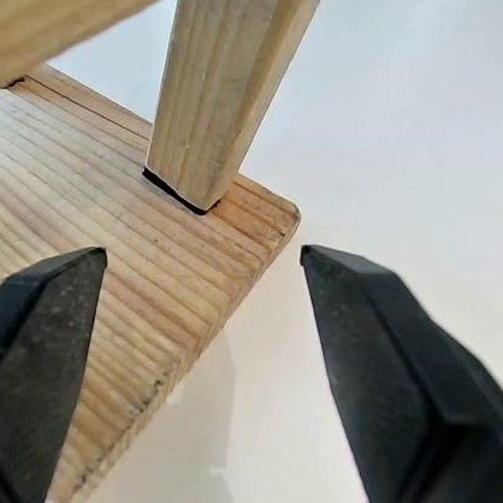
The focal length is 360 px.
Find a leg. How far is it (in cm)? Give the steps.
Pixel: (241, 22)
Opposite edges: (176, 19), (283, 71)
Size in the image = sqrt((283 - 176)^2 + (71 - 19)^2) = 119 px
Actual size ≈ 3.9 cm
Depth = focal length * actual size / size in the image = 360 * 3.9 / 119 = 11.8 cm
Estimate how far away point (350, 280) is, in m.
0.074
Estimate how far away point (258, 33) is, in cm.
10.7
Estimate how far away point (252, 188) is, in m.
0.175
